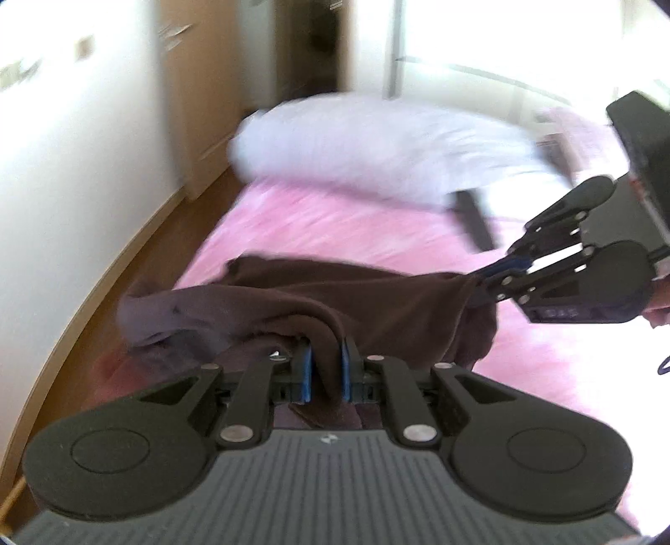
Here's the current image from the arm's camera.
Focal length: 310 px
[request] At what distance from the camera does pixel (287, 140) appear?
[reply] The depth of pixel (287, 140) is 68.2 centimetres.
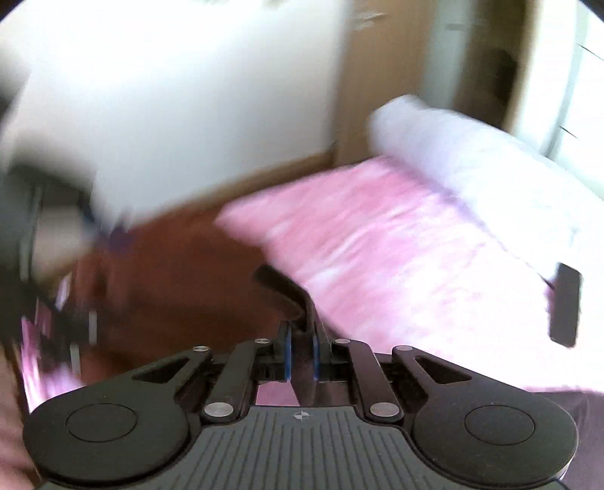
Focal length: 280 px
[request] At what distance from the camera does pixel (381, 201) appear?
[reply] The depth of pixel (381, 201) is 50.0 centimetres.
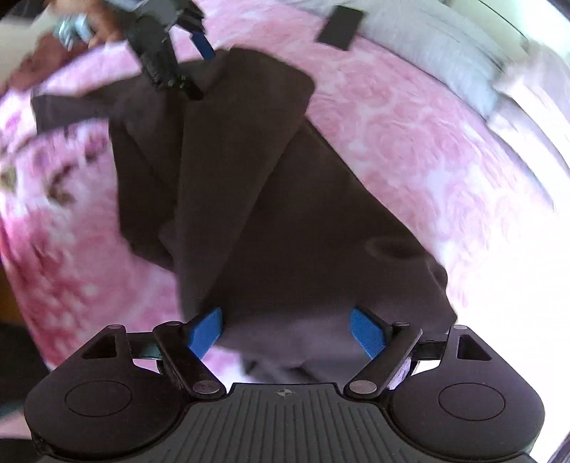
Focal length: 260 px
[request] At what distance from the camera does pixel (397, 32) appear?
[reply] The depth of pixel (397, 32) is 43.9 centimetres.
